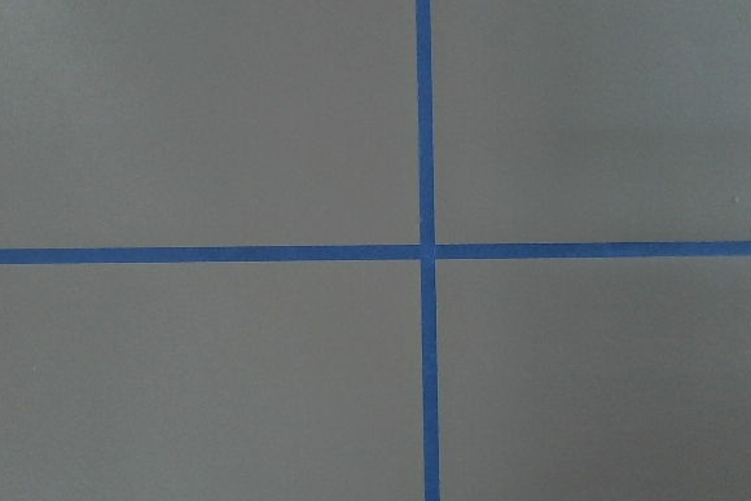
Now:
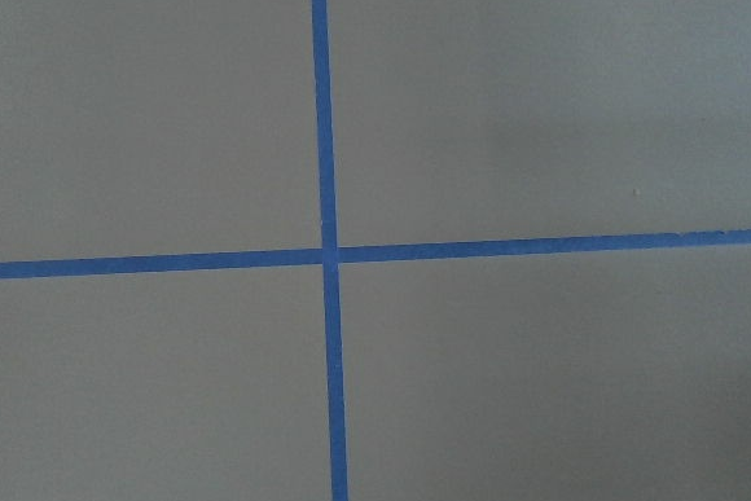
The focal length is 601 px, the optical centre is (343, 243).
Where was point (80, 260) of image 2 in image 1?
[195, 249]
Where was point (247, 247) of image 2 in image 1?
[349, 242]
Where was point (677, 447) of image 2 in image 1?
out of view
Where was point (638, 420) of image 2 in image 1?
[729, 425]
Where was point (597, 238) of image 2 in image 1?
[693, 244]
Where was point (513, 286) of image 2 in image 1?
[606, 288]
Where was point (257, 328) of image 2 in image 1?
[356, 318]
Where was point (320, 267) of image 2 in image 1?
[418, 263]
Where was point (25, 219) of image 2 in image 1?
[146, 209]
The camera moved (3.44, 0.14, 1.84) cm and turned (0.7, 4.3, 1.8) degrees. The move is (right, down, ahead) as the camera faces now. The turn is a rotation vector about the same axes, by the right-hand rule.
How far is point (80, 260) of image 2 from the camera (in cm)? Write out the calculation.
Match in image 1: (195, 249)
Lens distortion: small
Corrected for the turn = (195, 249) rotated by (-0.7, -4.3, -1.8) degrees = (147, 262)
Shift in x = 147 − 80 = 67 px
Pixels from centre = 147 − 343 = -196 px
Depth = (focal length × move right − pixels from centre × move ahead) / shift = (601 × 3.44 − (-196) × 1.84) / 67 = (2067.44 − (-360.64)) / 67 = 2428.08 / 67 = 36.2 cm
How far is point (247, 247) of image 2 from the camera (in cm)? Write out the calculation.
Match in image 1: (349, 242)
Lens distortion: small
Corrected for the turn = (349, 242) rotated by (-0.7, -4.3, -1.8) degrees = (304, 250)
Shift in x = 304 − 247 = 57 px
Pixels from centre = 304 − 343 = -39 px
Depth = (focal length × move right − pixels from centre × move ahead) / shift = (601 × 3.44 − (-39) × 1.84) / 57 = (2067.44 − (-71.76)) / 57 = 2139.2 / 57 = 37.5 cm
